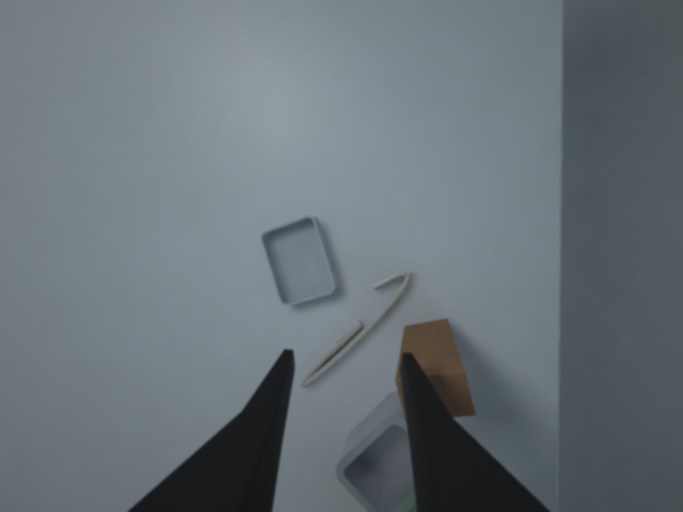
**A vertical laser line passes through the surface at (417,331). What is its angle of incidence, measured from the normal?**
approx. 90 deg

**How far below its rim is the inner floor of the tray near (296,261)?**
approx. 0.9 cm

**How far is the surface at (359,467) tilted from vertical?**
approx. 0 deg

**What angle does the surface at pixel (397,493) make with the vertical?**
approx. 0 deg

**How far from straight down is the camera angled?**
approx. 15 deg

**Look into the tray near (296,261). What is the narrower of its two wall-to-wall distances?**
approx. 5.0 cm

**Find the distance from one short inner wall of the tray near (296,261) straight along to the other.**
approx. 6.5 cm

